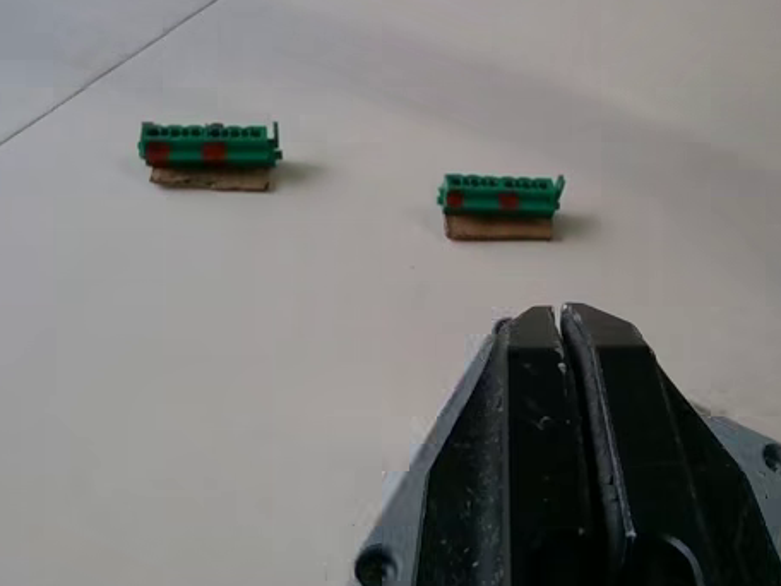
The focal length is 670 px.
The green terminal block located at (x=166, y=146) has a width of 1.5 cm.
